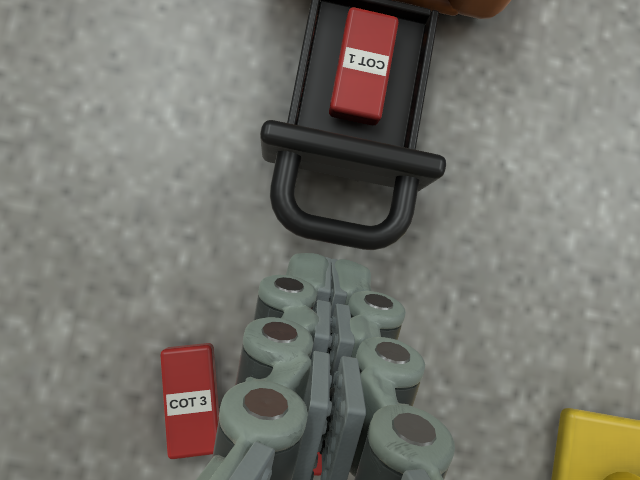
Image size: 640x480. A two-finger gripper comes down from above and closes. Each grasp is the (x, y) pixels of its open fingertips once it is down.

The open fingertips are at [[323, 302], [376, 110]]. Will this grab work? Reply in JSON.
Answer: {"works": true}

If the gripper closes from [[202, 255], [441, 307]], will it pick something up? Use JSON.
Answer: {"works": false, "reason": "slips"}

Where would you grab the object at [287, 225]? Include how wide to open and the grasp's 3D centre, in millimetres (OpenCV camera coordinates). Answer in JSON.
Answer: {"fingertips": [[321, 279], [349, 128]], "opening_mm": 57, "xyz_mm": [6, -13, 190]}

